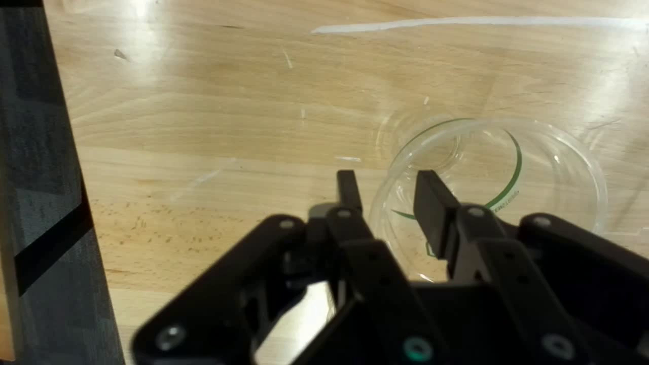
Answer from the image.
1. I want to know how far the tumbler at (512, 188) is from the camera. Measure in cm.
26.4 cm
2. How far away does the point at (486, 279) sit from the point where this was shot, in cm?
9.1 cm
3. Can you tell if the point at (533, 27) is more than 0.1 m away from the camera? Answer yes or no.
yes
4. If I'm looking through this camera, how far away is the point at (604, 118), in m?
0.240 m
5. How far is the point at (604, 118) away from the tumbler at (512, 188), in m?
0.069 m
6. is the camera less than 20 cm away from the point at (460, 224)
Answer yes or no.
yes
